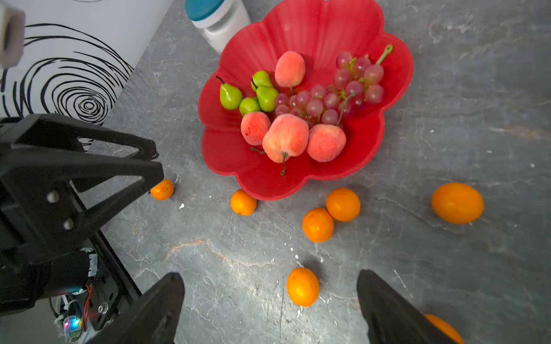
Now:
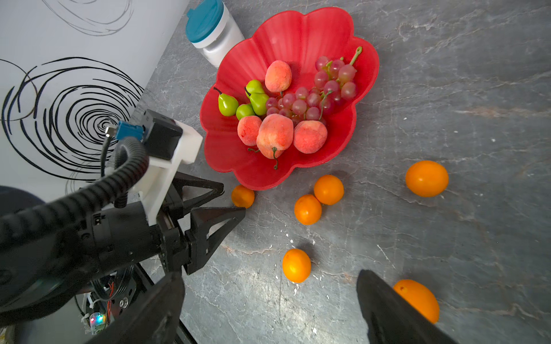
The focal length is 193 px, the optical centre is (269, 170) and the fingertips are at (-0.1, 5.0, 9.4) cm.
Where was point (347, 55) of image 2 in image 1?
[373, 53]
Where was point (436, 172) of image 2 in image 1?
[470, 198]
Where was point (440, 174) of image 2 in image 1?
[475, 200]
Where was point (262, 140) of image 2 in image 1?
[272, 144]
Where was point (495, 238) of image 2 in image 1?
[529, 275]
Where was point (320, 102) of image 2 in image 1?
[340, 105]
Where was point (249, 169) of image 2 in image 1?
[252, 174]
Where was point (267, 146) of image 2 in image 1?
[277, 151]
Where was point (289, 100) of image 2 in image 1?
[304, 98]
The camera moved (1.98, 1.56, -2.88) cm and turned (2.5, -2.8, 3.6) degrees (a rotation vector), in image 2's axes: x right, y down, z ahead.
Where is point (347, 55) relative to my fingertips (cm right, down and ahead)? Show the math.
Match in image 1: (373, 53)
Lens distortion: small
Without the rotation = (373, 53) rotated by (-2.5, 2.8, -3.6) degrees = (375, 55)
Disparity in x = 375 - 347 = 28 px
Pixels from centre = 375 - 269 = 106 px
Depth = (focal length * move right - pixels from centre * move ahead) / disparity = (193 * 1.98 - 106 * (-2.88)) / 28 = (382.14 - (-305.28)) / 28 = 687.42 / 28 = 24.6 cm
Right of the camera: about 9.9 cm
Down from the camera: about -13.8 cm
Offset = (right, down, depth) - fingertips = (9.9, -13.8, 24.6) - (-0.1, 5.0, 9.4) = (10.0, -18.8, 15.2) cm
Would the fingertips close on that exact spot? no
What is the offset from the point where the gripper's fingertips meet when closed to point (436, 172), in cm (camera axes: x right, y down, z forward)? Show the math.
Match in image 1: (470, 198)
Lens distortion: small
Without the rotation = (470, 198) rotated by (-2.5, 2.8, -3.6) degrees = (494, 195)
Disparity in x = 494 - 436 = 58 px
Pixels from centre = 494 - 269 = 225 px
Depth = (focal length * move right - pixels from centre * move ahead) / disparity = (193 * 1.98 - 225 * (-2.88)) / 58 = (382.14 - (-648)) / 58 = 1030.14 / 58 = 17.8 cm
Right of the camera = (x - centre x) * depth / focal length = (436 - 269) * 17.8 / 193 = 15.4 cm
Down from the camera = (y - centre y) * depth / focal length = (172 - 170) * 17.8 / 193 = 0.2 cm
Offset = (right, down, depth) - fingertips = (15.4, 0.2, 17.8) - (-0.1, 5.0, 9.4) = (15.5, -4.8, 8.4) cm
Would the fingertips close on that exact spot? no
